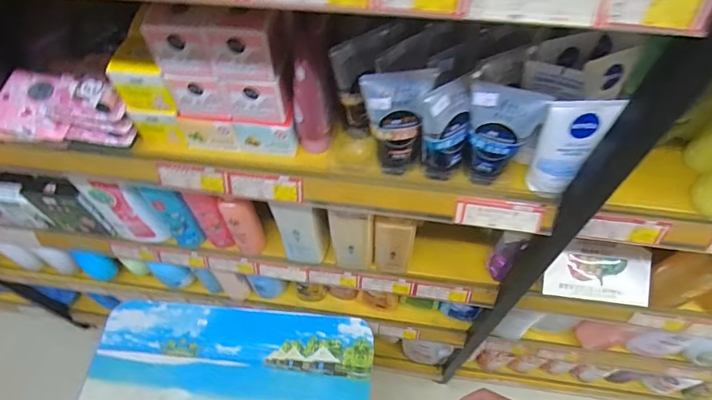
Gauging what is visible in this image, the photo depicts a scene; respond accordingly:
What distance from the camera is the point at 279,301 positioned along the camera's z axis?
3.389 ft

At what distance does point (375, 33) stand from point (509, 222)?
26.9 centimetres

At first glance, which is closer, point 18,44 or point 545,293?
point 18,44

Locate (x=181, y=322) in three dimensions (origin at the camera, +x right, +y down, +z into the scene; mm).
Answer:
(-392, 275, 991)

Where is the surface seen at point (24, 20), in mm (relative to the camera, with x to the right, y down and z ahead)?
(-431, -233, 573)

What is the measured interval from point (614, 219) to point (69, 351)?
1.870m

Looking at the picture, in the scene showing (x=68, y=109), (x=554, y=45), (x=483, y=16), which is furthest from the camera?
(x=68, y=109)

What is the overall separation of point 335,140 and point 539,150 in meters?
0.239

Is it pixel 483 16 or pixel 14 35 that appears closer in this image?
pixel 483 16

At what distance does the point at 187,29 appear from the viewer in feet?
1.407

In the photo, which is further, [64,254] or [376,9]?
[64,254]

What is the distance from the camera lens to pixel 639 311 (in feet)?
2.369

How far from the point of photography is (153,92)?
1.649 ft

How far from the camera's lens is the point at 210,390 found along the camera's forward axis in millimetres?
919

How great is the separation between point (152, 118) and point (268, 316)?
58.5cm

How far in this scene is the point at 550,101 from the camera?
1.348ft

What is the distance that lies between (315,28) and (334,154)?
0.148m

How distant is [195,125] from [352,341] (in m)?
0.614

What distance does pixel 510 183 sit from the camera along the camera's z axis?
523 mm

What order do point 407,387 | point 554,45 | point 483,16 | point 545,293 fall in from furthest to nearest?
point 407,387 > point 545,293 > point 554,45 > point 483,16

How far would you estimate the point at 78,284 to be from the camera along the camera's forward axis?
3.657 ft

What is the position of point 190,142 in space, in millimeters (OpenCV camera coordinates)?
(-208, -72, 552)

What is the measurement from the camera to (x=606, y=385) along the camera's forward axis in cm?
128.1
